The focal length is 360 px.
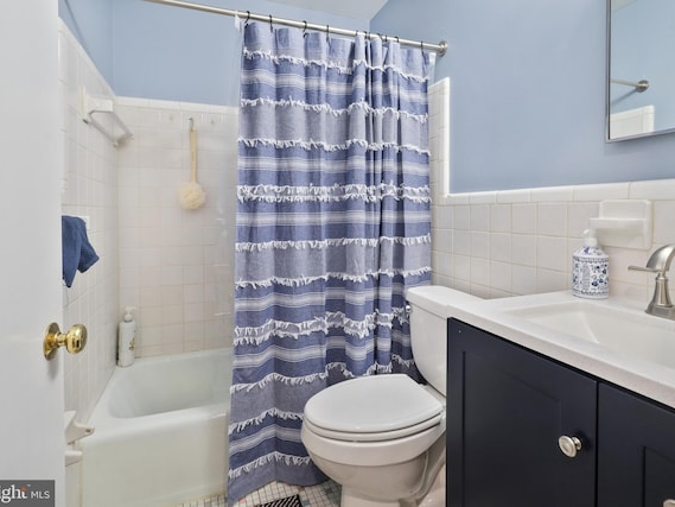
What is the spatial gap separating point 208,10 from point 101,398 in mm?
1723

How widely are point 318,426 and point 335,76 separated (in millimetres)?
1367

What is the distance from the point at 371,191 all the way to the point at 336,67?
55 centimetres

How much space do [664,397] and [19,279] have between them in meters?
0.91

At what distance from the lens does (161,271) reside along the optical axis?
88.4 inches

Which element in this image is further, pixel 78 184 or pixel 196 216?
pixel 196 216

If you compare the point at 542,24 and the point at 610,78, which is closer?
the point at 610,78

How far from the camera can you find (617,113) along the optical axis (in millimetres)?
971

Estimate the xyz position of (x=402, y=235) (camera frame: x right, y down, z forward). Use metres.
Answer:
(0.31, -0.08, 1.67)

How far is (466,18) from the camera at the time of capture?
5.04 ft

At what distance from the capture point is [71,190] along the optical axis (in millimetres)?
1391

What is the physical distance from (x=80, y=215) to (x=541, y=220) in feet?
5.65

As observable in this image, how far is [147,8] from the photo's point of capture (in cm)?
212

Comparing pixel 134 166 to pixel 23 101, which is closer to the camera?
pixel 23 101

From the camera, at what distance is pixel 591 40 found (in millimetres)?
1039

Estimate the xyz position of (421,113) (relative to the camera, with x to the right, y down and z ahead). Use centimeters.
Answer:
(40, -66, 169)

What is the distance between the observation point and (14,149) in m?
0.52

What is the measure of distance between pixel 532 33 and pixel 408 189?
0.72 m

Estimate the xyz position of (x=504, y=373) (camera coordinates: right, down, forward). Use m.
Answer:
(0.35, 0.25, 0.74)

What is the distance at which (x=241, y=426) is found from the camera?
4.91 feet

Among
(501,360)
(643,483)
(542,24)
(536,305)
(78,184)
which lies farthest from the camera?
(78,184)

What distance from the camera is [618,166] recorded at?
0.98 meters

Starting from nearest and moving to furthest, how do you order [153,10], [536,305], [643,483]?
[643,483] → [536,305] → [153,10]
